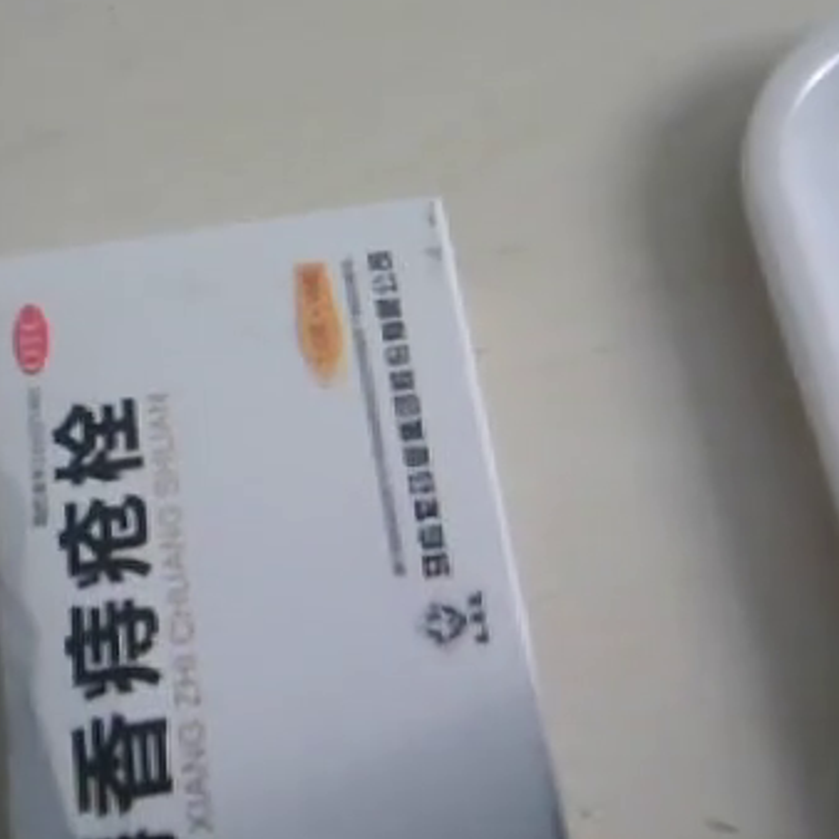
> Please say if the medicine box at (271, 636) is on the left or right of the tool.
Left.
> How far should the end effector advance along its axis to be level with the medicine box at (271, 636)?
About 0.012 meters, forward only.
